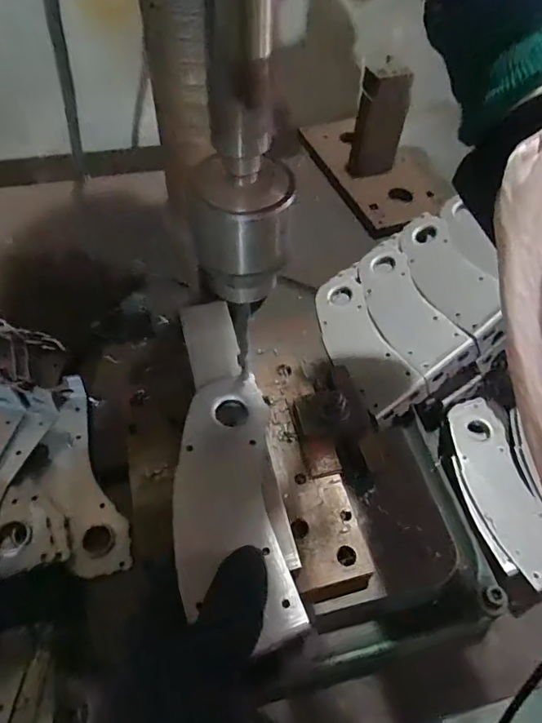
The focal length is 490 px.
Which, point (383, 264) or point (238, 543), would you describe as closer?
point (238, 543)

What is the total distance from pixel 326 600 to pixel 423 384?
21.7cm

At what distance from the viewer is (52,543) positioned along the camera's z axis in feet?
1.25

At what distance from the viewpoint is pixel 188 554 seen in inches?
11.21

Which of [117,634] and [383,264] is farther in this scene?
[383,264]

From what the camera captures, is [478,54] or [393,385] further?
[393,385]

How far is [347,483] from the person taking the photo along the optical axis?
1.448 ft

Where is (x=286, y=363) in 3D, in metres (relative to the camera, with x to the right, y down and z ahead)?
(0.015, 0.002, 0.501)

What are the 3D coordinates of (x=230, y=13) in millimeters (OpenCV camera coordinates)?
(-14, -117, 166)

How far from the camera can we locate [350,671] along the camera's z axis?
1.214 ft

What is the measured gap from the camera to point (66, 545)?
1.270ft

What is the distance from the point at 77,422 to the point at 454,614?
373 millimetres

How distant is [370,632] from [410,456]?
0.15 metres

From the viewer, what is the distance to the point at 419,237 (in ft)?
1.89

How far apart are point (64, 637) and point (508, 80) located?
0.47 metres

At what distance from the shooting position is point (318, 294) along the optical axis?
574mm

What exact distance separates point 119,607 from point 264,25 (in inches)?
15.67

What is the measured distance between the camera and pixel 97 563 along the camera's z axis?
39.3 cm

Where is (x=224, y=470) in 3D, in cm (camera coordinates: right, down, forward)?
(-3.1, 7.1, 32.1)

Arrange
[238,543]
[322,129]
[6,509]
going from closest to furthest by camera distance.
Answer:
[238,543] < [6,509] < [322,129]

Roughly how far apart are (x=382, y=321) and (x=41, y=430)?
13.80 inches

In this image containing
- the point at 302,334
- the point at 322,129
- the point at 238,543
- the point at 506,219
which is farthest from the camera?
the point at 322,129

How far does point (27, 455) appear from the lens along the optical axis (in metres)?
0.41
